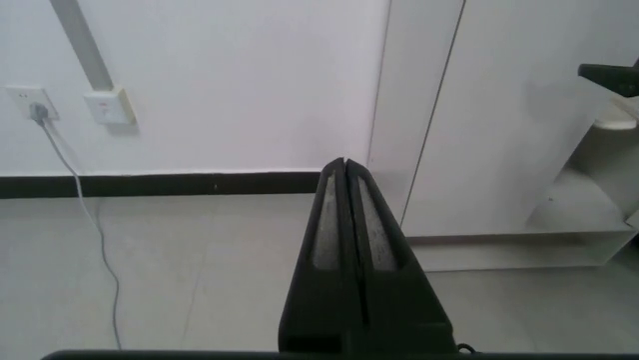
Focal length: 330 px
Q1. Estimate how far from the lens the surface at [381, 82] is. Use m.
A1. Estimated at 0.574 m.

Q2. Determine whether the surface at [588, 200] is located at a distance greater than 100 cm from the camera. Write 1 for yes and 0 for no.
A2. 0

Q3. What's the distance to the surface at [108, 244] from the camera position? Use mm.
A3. It's 652 mm away.

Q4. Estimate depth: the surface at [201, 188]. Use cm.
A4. Maybe 72.0 cm.

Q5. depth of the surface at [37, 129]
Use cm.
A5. Approximately 61.6 cm.

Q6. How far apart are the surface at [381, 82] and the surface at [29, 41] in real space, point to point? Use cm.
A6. The distance is about 58.3 cm.

